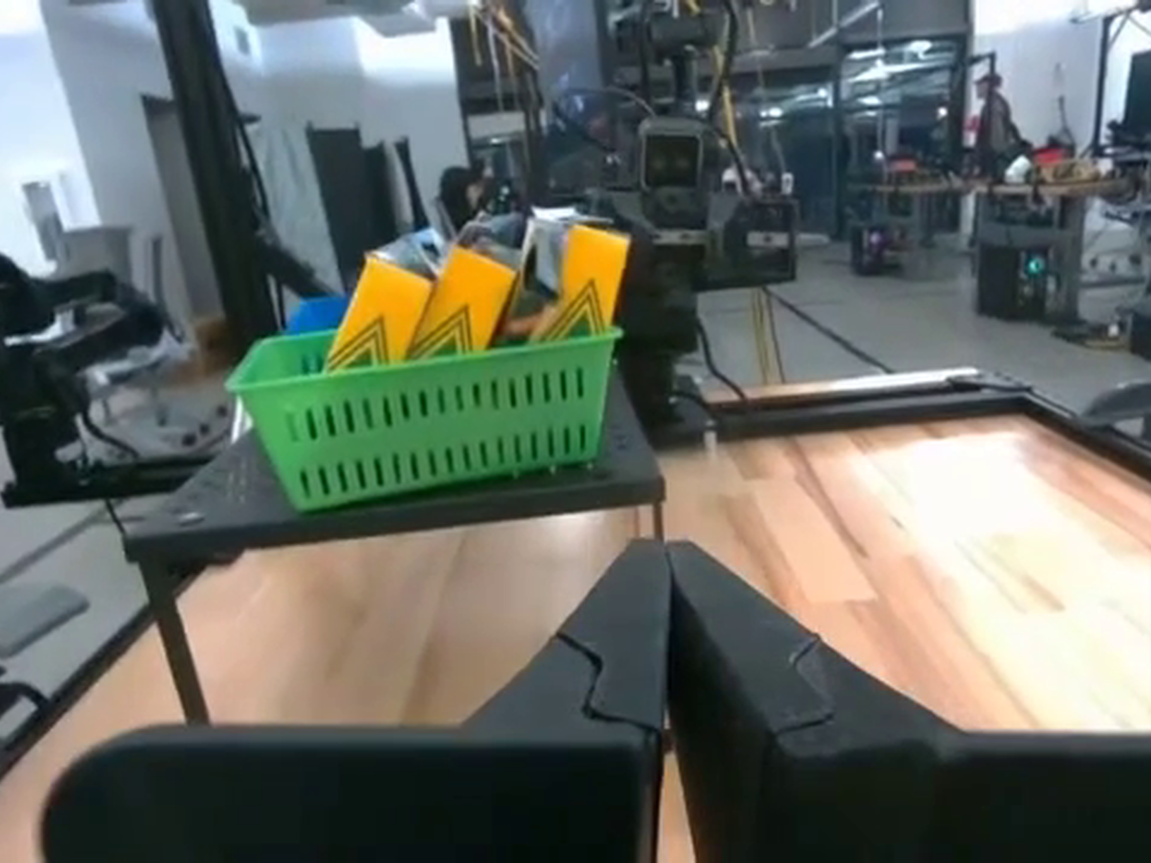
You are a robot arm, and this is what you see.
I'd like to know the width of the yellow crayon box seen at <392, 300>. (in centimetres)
It's about 2.5 cm across.
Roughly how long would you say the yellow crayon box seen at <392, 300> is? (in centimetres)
Maybe 3.8 cm.
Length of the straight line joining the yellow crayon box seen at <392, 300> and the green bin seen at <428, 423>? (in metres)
Just about 0.049 m.
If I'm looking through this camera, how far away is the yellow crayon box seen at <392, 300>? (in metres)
It's roughly 0.291 m from the lens.
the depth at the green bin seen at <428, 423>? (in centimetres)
30.4 cm, roughly.
